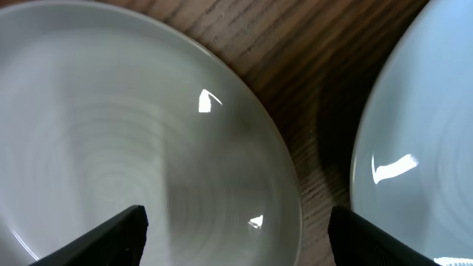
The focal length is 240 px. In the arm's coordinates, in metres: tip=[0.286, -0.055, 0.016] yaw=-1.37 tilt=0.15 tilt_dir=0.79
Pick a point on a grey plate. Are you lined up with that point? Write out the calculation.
Grey plate: pixel (133, 148)
Where the gripper would land: (238, 188)
Gap right in the image: about -0.052 m
Gap up in the image: about 0.019 m
Image right, in the arm's axes = (cos(yaw), sin(yaw)) = (cos(-1.37), sin(-1.37)) = (0.199, -0.980)
Image up, in the arm's axes = (-sin(yaw), cos(yaw)) = (0.980, 0.199)
Move = gap right * image right + gap up * image up = -0.052 * (0.199, -0.980) + 0.019 * (0.980, 0.199) = (0.008, 0.055) m
Target = tip + move = (0.286, -0.055) + (0.008, 0.055) = (0.294, 0.000) m
Length of the move = sqrt(0.008^2 + 0.055^2) = 0.056 m
Lined up (within 0.02 m)? 0.056 >= 0.02, so no
